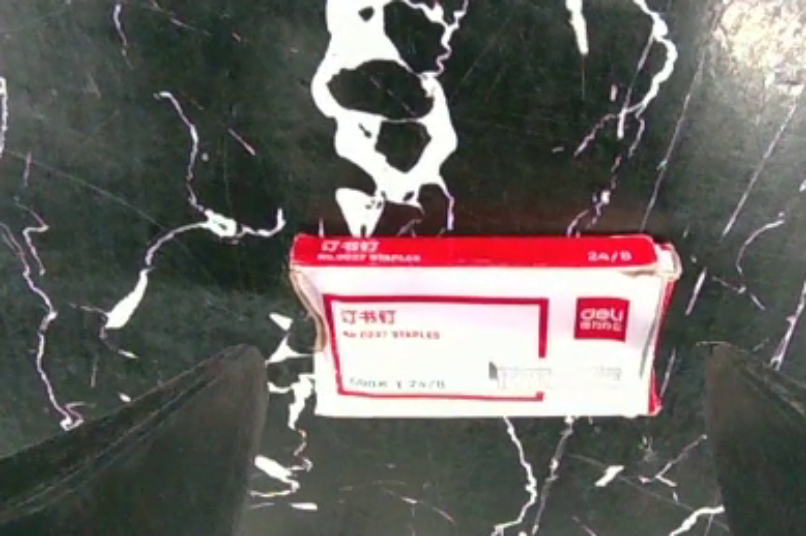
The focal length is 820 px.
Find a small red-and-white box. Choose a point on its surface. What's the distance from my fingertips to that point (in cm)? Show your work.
Where the fingertips would meet: at (481, 370), depth ~ 14.9 cm
Small red-and-white box: at (479, 328), depth ~ 15.6 cm
Forward = object depth - fingertip depth = 15.6 - 14.9 = 0.7 cm
Right of the fingertips ~ -0.1 cm
Down from the fingertips ~ -0.7 cm
Distance = sqrt(forward**2 + right**2 + down**2) = sqrt(0.7**2 + (-0.1)**2 + (-0.7)**2) = 1.0 cm
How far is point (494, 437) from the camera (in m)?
0.192
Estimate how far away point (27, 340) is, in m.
0.175
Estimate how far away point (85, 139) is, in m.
0.147
